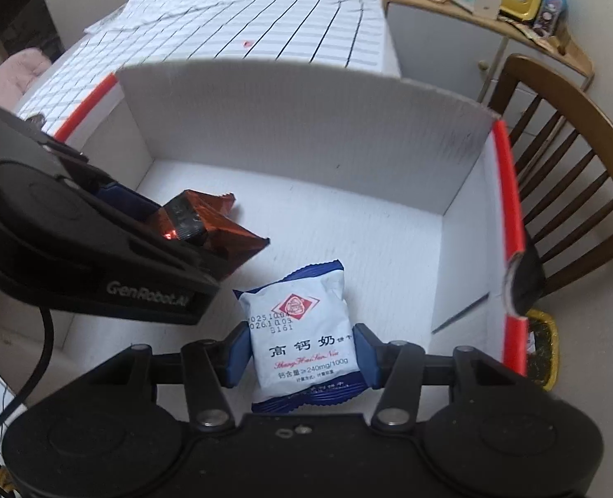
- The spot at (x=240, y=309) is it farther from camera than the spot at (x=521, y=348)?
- yes
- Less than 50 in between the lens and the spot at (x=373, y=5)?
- yes
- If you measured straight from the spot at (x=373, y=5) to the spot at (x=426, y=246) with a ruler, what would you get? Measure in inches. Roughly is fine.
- Straight line: 22 in.
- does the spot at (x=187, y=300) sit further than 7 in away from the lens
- no
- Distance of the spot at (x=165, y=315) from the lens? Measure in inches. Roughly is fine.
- The spot at (x=165, y=315) sits about 4 in away.
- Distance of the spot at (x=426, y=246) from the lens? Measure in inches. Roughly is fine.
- Looks like 9 in.
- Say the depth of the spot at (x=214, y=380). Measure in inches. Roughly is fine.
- The camera is 3 in from the spot at (x=214, y=380).
